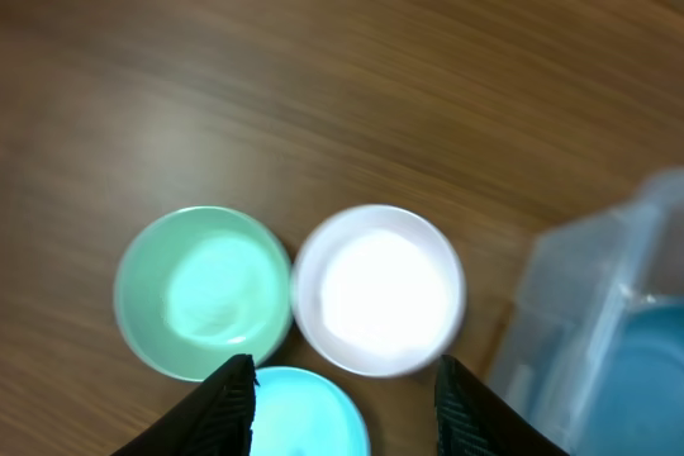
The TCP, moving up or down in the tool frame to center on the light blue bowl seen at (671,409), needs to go 0.194 m down.
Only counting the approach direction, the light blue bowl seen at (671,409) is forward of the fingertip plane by 0.153 m.
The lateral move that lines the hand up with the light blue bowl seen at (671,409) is 0.253 m to the right.
